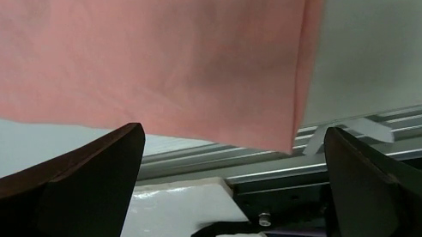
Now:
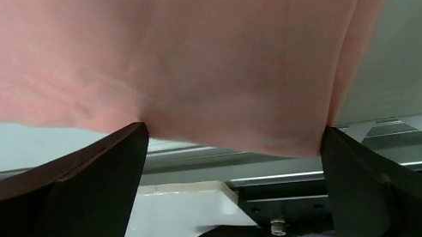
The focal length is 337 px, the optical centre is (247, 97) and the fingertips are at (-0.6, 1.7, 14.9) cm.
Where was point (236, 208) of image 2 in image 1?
[231, 202]
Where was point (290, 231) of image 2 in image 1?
[274, 222]
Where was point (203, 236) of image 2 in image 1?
[202, 230]
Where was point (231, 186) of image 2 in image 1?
[228, 183]
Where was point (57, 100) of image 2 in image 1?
[112, 107]
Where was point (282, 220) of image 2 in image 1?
[268, 212]
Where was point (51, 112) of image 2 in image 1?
[106, 117]
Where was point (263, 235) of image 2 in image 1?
[253, 229]
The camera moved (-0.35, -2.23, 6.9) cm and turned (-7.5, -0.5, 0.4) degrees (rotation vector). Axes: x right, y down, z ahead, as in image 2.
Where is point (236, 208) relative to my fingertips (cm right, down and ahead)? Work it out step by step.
Same point in image 1: (231, 202)
Lens distortion: small
Without the rotation = (231, 202) rotated by (7.5, 0.5, -0.4) degrees = (235, 155)
Disparity in y = 155 − 208 = -53 px
Pixels from centre = 155 − 97 = 58 px
Depth = (focal length × move down − pixels from centre × move ahead) ÷ disparity = (337 × (-2.23) − 58 × 6.9) ÷ (-53) = (-751.51 − 400.2) ÷ (-53) = -1151.71 ÷ (-53) = 21.7 cm
Right of the camera = (x − centre x) × depth ÷ focal length = (236 − 247) × 21.7 ÷ 337 = -0.7 cm
Down from the camera = (y − centre y) × depth ÷ focal length = (208 − 97) × 21.7 ÷ 337 = 7.1 cm
From the fingertips = (right, down, depth) − fingertips = (-0.7, 7.1, 21.7) − (-0.6, 1.7, 14.9) = (-0.1, 5.4, 6.8) cm
Between the fingers? no
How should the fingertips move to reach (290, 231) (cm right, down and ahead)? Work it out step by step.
Same point in image 1: (274, 222)
Lens distortion: small
Without the rotation = (274, 222) rotated by (7.5, 0.5, -0.4) degrees = (277, 174)
Disparity in y = 174 − 231 = -57 px
Pixels from centre = 174 − 97 = 77 px
Depth = (focal length × move down − pixels from centre × move ahead) ÷ disparity = (337 × (-2.23) − 77 × 6.9) ÷ (-57) = (-751.51 − 531.3) ÷ (-57) = -1282.81 ÷ (-57) = 22.5 cm
Right of the camera = (x − centre x) × depth ÷ focal length = (290 − 247) × 22.5 ÷ 337 = 2.9 cm
Down from the camera = (y − centre y) × depth ÷ focal length = (231 − 97) × 22.5 ÷ 337 = 8.9 cm
From the fingertips = (right, down, depth) − fingertips = (2.9, 8.9, 22.5) − (-0.6, 1.7, 14.9) = (3.5, 7.2, 7.6) cm
Between the fingers? no
